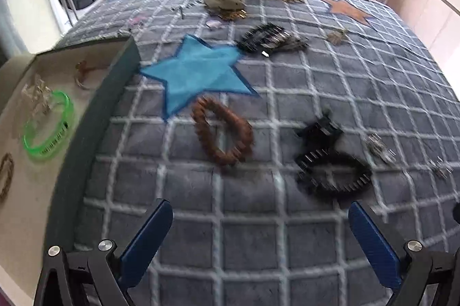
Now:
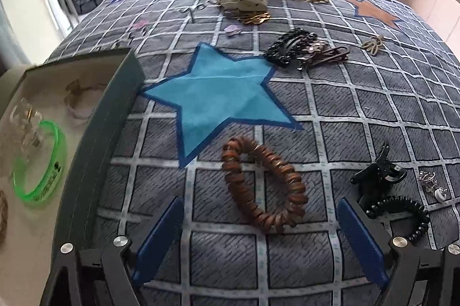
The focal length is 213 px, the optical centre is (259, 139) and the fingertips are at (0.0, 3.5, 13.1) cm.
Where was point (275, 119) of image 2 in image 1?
[238, 90]
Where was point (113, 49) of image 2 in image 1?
[115, 37]
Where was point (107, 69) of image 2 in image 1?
[110, 53]
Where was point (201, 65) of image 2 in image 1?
[185, 51]
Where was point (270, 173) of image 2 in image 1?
[229, 126]
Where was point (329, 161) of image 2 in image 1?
[278, 120]
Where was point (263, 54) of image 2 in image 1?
[236, 43]
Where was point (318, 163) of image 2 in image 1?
[268, 121]
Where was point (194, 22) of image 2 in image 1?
[183, 18]
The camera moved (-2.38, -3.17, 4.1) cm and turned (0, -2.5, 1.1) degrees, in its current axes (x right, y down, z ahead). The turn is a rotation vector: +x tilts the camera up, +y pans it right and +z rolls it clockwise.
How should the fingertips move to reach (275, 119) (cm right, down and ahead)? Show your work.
In image 1: (238, 90)
Lens distortion: small
Corrected for the turn = (238, 90) rotated by (0, 2.5, -1.1) degrees = (246, 90)
Parallax in x = 246 - 275 = -29 px
Pixels from centre = 246 - 259 = -13 px
Depth = (focal length * move right - pixels from centre * move ahead) / parallax = (213 * (-2.38) - (-13) * 4.1) / (-29) = (-506.94 - (-53.3)) / (-29) = -453.64 / (-29) = 15.6 cm
Right of the camera = (x - centre x) * depth / focal length = (275 - 259) * 15.6 / 213 = 1.2 cm
Down from the camera = (y - centre y) * depth / focal length = (119 - 139) * 15.6 / 213 = -1.5 cm
From the fingertips = (right, down, depth) - fingertips = (1.2, -1.5, 15.6) - (0.0, 3.5, 13.1) = (1.2, -5.0, 2.5) cm
Between the fingers? no
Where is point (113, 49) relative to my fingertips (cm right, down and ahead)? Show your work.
In image 1: (115, 37)
Lens distortion: too large to triangulate
Depth by eye: about 13.9 cm
Right of the camera: about -12.7 cm
Down from the camera: about -7.8 cm
From the fingertips = (right, down, depth) - fingertips = (-12.7, -7.8, 13.9) - (0.0, 3.5, 13.1) = (-12.7, -11.3, 0.8) cm
Between the fingers? no
